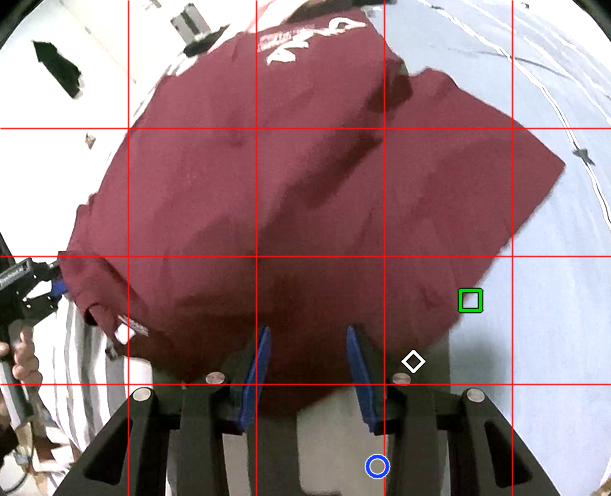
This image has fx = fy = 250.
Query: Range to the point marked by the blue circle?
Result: 0.105 m.
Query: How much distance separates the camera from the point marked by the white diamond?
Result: 0.127 m.
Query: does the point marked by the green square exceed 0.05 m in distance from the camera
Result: Yes.
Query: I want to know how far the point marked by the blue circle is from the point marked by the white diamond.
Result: 0.073 m.
